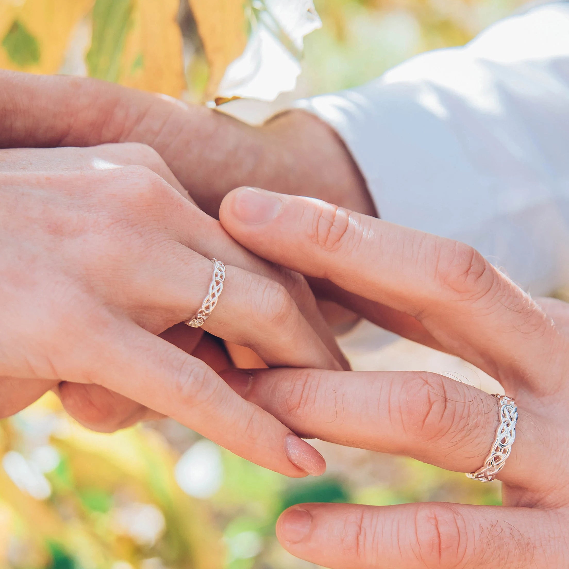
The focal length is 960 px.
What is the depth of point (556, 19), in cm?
34.1
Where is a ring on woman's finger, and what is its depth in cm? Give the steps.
Location: (499, 441)
Opposite edges: (485, 482), (512, 399)
Size in pixels = sqrt((512 - 485)^2 + (482 - 399)^2) = 87 px
Real size ≈ 2.1 cm
Depth = focal length * real size / size in pixels = 960 * 2.1 / 87 = 23.2 cm
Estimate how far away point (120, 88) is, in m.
0.24
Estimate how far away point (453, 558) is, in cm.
22.3
